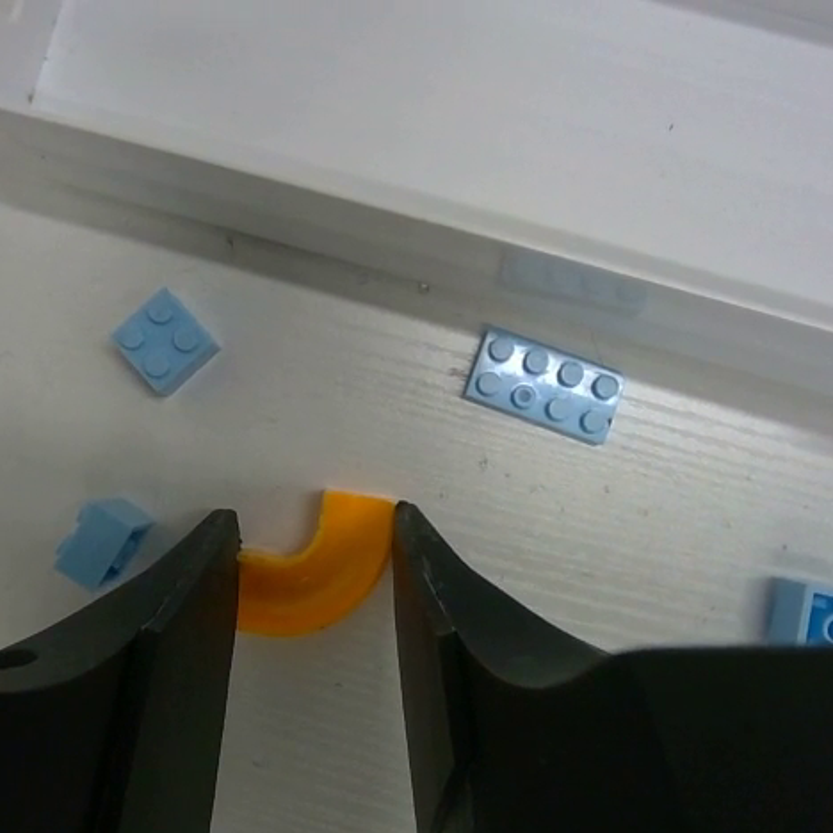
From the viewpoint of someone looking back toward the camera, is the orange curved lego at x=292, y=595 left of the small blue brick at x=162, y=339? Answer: Yes
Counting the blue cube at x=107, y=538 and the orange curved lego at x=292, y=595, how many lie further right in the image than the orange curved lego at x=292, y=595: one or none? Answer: None
